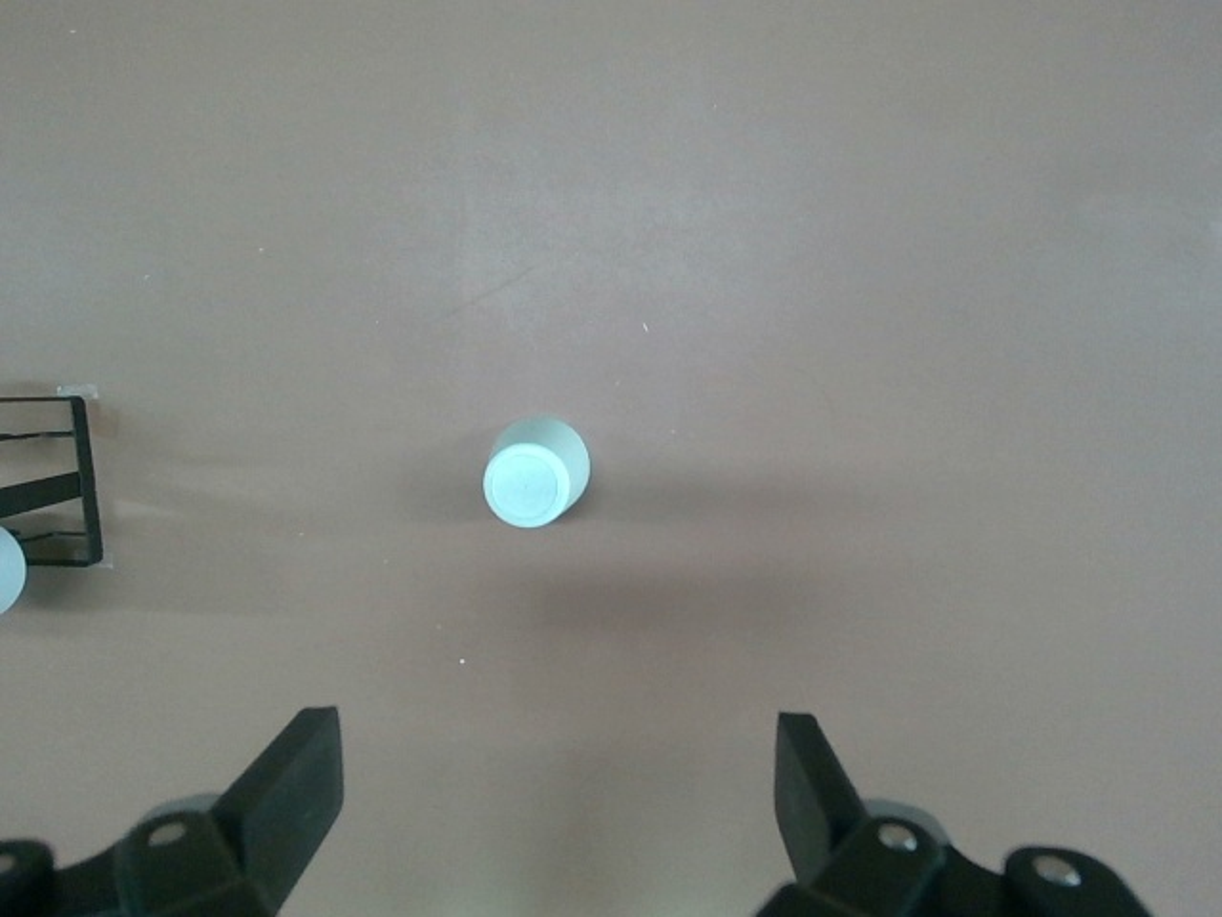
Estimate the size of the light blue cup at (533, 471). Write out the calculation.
Real size: about 7.0 cm
Edge pixels: (499, 436), (570, 508)
Apparent size = sqrt((570 - 499)^2 + (508 - 436)^2) = 101 px
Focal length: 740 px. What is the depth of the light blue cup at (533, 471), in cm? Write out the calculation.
Distance = focal length * real size / apparent size = 740 * 7.0 / 101 = 51.3 cm
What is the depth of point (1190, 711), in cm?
58.8
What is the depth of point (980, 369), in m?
0.55
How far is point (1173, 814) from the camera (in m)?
0.60
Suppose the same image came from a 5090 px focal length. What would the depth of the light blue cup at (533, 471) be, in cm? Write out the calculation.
Distance = focal length * real size / apparent size = 5090 * 7.0 / 101 = 352.8 cm
